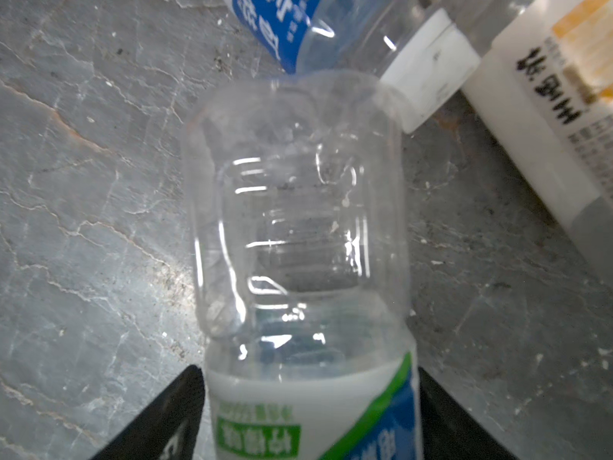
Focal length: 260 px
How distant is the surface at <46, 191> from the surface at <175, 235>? 6.8 cm.
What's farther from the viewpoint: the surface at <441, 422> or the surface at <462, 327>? The surface at <462, 327>.
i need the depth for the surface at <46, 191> 12.7 cm.
